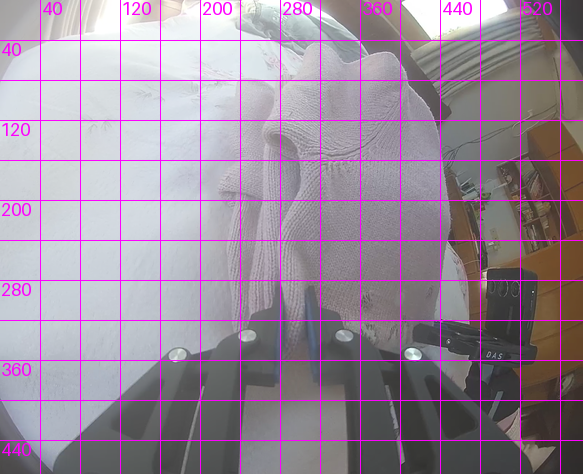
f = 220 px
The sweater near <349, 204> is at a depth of 5 in.
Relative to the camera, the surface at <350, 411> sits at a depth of 2 in.
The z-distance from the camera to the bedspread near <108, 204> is 4 in.
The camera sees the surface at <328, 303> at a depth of 5 in.
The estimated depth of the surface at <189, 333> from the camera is 4 in.
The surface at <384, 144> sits 6 in from the camera.
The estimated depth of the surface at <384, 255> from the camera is 6 in.
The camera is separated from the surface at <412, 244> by 6 in.
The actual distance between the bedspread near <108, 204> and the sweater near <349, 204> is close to 6 in.
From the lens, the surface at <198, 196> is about 6 in away.
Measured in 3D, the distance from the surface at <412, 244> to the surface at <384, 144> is 3 in.
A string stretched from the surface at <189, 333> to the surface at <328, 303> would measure 3 in.
